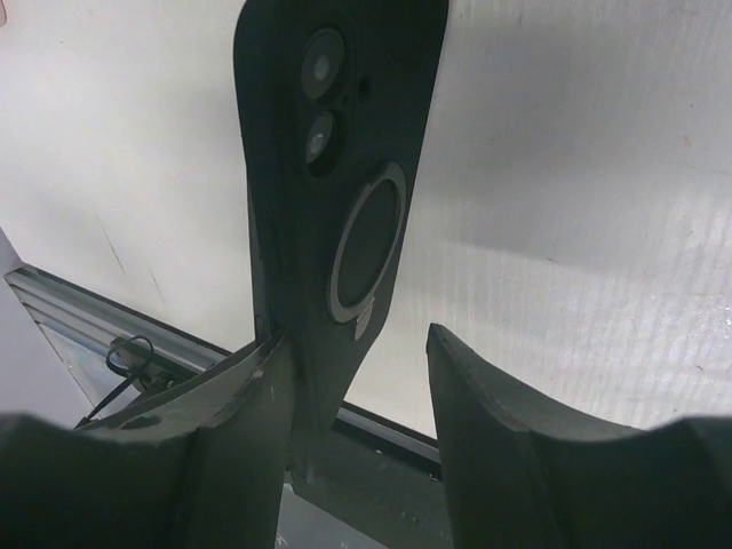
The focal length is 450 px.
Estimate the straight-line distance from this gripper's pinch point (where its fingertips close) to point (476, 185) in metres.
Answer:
0.07

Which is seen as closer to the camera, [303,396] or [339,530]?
[303,396]

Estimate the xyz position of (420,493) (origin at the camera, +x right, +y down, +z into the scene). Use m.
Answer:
(0.035, 0.140, 0.291)

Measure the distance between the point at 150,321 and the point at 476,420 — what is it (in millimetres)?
360

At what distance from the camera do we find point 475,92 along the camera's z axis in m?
0.14

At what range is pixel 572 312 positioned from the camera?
0.17 metres

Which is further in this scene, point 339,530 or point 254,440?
point 339,530

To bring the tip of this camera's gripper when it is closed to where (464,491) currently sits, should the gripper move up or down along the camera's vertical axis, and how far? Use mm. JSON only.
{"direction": "down", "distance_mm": 26}

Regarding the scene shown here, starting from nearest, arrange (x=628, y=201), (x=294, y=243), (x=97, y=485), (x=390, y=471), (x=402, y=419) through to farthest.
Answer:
(x=97, y=485) → (x=294, y=243) → (x=628, y=201) → (x=402, y=419) → (x=390, y=471)

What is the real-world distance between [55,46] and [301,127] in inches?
8.98

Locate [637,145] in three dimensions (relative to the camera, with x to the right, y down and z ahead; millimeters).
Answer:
(76, -38, 125)

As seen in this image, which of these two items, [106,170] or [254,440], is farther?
[106,170]

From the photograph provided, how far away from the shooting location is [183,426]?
0.228 ft

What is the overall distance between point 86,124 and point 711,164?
0.30 m

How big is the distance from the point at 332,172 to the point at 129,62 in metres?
0.17

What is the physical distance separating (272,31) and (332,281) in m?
0.07

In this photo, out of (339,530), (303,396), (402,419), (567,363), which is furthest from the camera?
(339,530)

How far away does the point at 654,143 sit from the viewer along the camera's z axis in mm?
122

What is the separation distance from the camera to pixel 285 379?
12.1 cm

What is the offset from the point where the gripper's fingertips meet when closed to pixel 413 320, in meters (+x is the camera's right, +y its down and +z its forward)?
(0.023, 0.001, 0.061)

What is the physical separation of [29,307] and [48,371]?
0.352 ft

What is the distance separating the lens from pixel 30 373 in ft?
1.92

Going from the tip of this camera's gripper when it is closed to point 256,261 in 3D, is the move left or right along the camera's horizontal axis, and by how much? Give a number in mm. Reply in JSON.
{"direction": "left", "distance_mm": 28}

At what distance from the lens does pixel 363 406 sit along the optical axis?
0.903 ft

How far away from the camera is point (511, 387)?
9.2 cm

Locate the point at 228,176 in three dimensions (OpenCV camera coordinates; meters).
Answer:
(-0.070, -0.052, 0.223)

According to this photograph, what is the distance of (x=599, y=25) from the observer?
0.11 meters
